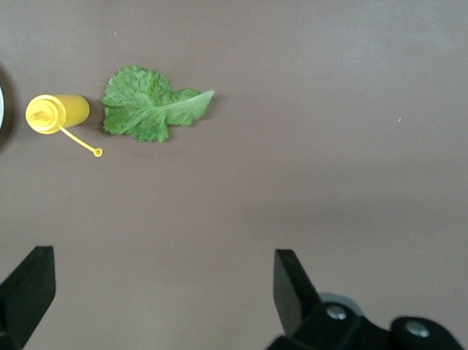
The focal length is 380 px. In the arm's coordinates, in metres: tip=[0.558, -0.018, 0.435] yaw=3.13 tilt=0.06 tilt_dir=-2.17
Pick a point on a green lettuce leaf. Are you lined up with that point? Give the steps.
Green lettuce leaf: pixel (141, 102)
Where the gripper would land: (173, 141)
Error right in the image ≈ -0.047 m
Error up in the image ≈ 0.062 m
Image right, in the arm's axes = (cos(yaw), sin(yaw)) = (cos(3.13), sin(3.13)) = (-1.000, 0.012)
Image up, in the arm's axes = (-sin(yaw), cos(yaw)) = (-0.012, -1.000)
Move = error right × image right + error up × image up = -0.047 × (-1.000, 0.012) + 0.062 × (-0.012, -1.000) = (0.046, -0.063) m
Goal = tip + move = (0.558, -0.018) + (0.046, -0.063) = (0.604, -0.081) m
Distance to move = √(0.046² + (-0.063)²) = 0.078 m
Lined up (within 0.02 m)? 0.078 ≥ 0.02, so no
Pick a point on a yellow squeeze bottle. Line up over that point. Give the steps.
Yellow squeeze bottle: pixel (50, 114)
Where the gripper would land: (173, 141)
Error right in the image ≈ -0.141 m
Error up in the image ≈ 0.052 m
Image right, in the arm's axes = (cos(yaw), sin(yaw)) = (cos(3.13), sin(3.13)) = (-1.000, 0.012)
Image up, in the arm's axes = (-sin(yaw), cos(yaw)) = (-0.012, -1.000)
Move = error right × image right + error up × image up = -0.141 × (-1.000, 0.012) + 0.052 × (-0.012, -1.000) = (0.140, -0.054) m
Goal = tip + move = (0.558, -0.018) + (0.140, -0.054) = (0.698, -0.072) m
Distance to move = √(0.140² + (-0.054)²) = 0.150 m
Lined up already (within 0.02 m)? 0.150 ≥ 0.02, so no
